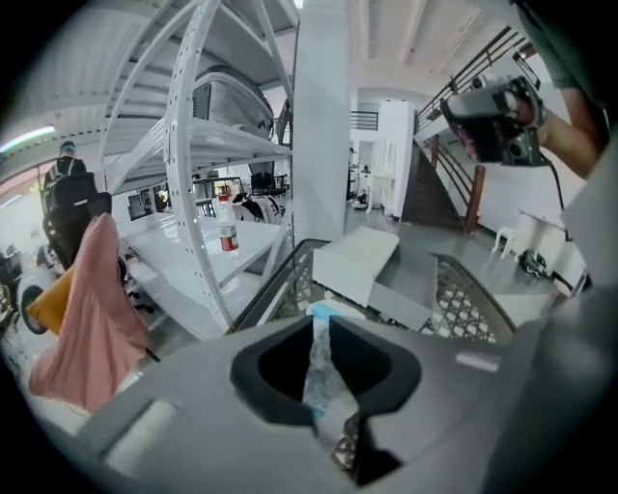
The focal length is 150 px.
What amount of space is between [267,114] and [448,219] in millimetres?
3538

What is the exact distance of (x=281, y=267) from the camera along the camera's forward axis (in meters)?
0.429

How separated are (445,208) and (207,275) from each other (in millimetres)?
3912

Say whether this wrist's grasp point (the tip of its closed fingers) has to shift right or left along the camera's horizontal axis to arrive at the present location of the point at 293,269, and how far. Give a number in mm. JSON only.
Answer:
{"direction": "left", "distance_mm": 70}

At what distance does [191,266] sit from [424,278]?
26.25 inches

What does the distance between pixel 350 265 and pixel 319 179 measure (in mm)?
432

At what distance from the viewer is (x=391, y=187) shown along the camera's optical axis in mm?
2781

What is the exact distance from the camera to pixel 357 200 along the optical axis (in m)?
3.653

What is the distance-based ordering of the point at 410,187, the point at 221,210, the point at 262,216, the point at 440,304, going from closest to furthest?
the point at 440,304
the point at 221,210
the point at 262,216
the point at 410,187

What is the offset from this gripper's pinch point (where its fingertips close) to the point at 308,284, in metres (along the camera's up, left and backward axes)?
(-0.057, 0.021, -0.272)

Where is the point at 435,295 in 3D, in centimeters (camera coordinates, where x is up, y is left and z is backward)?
(-10.7, -24.7, -23.5)

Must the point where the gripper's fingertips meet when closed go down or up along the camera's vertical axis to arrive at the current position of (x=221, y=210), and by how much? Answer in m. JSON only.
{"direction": "up", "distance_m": 0.170}

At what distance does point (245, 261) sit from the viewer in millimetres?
529

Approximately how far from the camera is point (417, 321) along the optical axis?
22.8cm

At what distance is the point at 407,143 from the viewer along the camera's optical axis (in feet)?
6.681

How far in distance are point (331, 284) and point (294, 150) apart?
56.4 cm

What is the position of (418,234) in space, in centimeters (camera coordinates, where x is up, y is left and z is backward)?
(12.9, -163.8, -197.9)

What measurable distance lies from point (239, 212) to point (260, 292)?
1.039m

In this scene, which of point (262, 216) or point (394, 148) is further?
point (394, 148)

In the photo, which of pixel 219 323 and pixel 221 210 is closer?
pixel 219 323

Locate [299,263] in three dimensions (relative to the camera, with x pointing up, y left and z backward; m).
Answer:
(-0.067, 0.044, -0.463)

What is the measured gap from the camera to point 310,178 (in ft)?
1.961

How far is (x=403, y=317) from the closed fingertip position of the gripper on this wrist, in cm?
24.1

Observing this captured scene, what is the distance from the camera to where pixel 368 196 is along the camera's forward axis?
3355mm

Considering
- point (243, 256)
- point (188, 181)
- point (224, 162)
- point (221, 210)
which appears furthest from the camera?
point (224, 162)

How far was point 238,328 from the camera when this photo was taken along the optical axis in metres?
0.238

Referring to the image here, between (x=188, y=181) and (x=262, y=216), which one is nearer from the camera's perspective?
(x=188, y=181)
